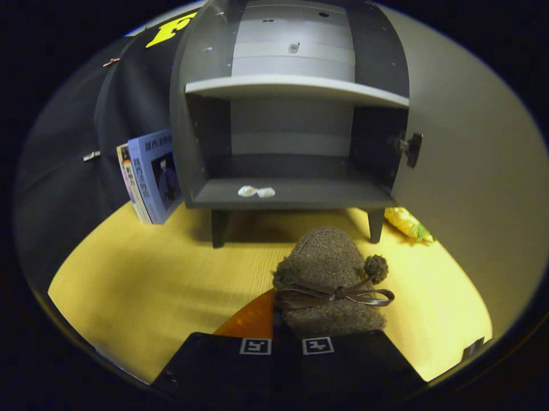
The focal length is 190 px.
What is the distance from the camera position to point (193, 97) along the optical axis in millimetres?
208

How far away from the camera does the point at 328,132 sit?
1.609ft

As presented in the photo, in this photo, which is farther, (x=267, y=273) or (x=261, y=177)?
(x=261, y=177)

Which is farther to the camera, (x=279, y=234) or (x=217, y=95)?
(x=279, y=234)

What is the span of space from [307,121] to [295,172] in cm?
22.9

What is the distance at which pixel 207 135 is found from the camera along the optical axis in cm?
30.6

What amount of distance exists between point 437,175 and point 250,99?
442 mm

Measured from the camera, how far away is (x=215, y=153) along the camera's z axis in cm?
36.4

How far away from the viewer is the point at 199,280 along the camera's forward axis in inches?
10.04

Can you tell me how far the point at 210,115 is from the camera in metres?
0.300

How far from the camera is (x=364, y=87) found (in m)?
0.183

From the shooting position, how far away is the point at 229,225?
0.396 m

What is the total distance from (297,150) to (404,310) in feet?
1.681

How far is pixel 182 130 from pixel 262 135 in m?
0.322

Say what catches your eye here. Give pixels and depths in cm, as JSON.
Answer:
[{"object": "brown fuzzy shoe", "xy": [327, 280], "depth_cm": 11.2}, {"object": "yellow packet", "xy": [408, 224], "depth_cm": 31.8}, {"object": "yellow wooden tabletop", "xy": [146, 274], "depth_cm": 25.3}, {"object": "shoe cabinet", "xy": [291, 120], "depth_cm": 47.5}, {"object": "small white scrap", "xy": [247, 191], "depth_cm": 27.7}]

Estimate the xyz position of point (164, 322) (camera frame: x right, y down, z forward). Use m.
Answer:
(-0.157, 0.181, 0.173)

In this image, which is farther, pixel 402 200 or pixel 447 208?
pixel 402 200

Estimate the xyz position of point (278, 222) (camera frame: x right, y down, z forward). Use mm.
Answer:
(8, 43, 405)
